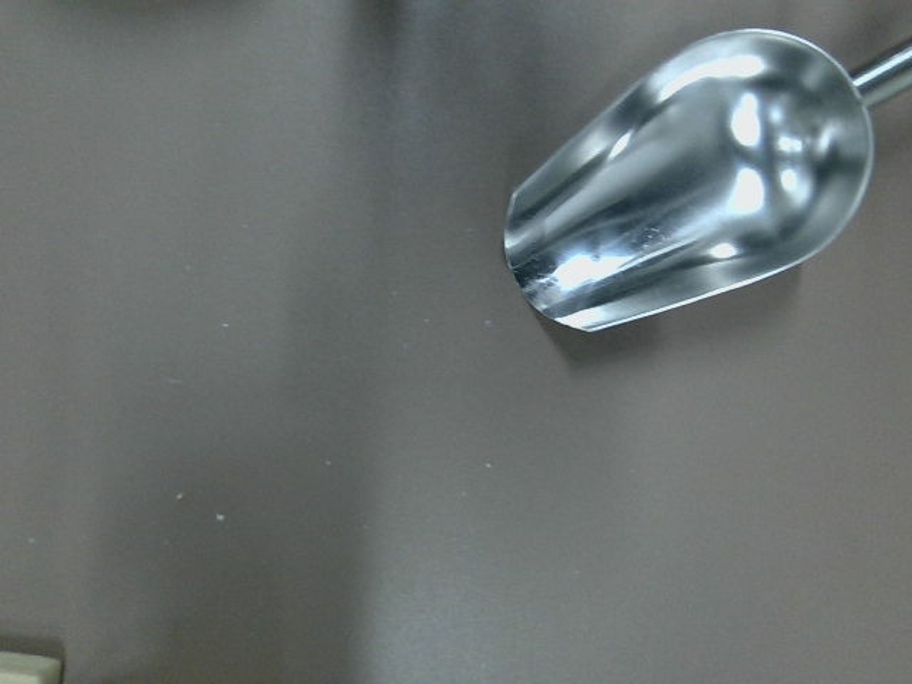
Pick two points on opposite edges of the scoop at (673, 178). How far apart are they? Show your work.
Real size ≈ 14.9 cm
Opposite edges: (505, 235), (867, 114)
Size in the image = √((867 - 505)² + (235 - 114)²) = 382 px
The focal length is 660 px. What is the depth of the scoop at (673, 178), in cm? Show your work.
Depth = focal length · real size / size in the image = 660 · 14.9 / 382 = 25.7 cm
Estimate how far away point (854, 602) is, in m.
0.301
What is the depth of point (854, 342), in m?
0.305
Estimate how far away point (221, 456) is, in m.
0.287
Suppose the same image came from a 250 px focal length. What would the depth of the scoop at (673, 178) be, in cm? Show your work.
Depth = focal length · real size / size in the image = 250 · 14.9 / 382 = 9.8 cm
